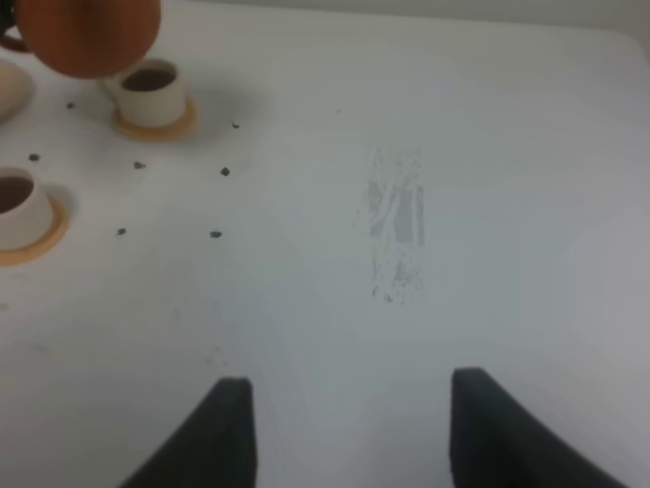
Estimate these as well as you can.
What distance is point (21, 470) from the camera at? 86 millimeters
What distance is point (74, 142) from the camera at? 516 millimeters
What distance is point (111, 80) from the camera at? 510 millimeters
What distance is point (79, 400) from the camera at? 360 millimeters
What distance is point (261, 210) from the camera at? 469 millimeters
